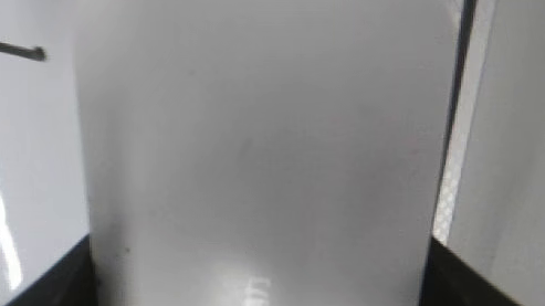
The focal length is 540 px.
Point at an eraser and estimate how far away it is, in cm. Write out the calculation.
Location: (258, 157)
Opposite edges: (87, 189), (435, 189)
Apparent size = 435 − 87 = 348 px
Actual size ≈ 6.1 cm
Depth = focal length × actual size / apparent size = 540 × 6.1 / 348 = 9.5 cm
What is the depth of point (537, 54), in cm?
15.3
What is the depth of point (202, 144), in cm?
9.2
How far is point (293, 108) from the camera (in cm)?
8.9
